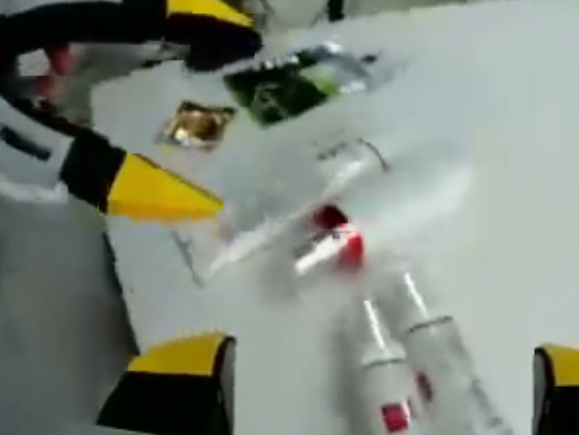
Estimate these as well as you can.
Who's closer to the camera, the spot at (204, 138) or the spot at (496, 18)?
the spot at (204, 138)
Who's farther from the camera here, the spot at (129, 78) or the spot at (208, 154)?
the spot at (129, 78)
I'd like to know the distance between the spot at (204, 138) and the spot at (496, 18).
around 531mm
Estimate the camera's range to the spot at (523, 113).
around 374mm
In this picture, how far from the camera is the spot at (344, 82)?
around 416mm
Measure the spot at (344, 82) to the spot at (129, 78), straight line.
around 261mm
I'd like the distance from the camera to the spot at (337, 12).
around 792mm
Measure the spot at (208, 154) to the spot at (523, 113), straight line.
around 322mm
